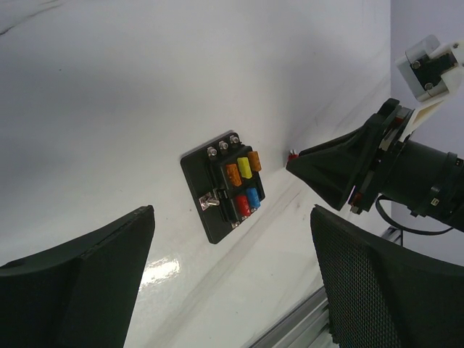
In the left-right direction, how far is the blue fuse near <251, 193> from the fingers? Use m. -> 0.024 meters right.
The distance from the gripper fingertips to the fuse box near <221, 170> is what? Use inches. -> 3.5 inches.
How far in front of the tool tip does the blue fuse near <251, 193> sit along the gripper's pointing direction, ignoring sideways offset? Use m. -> 0.067 meters.
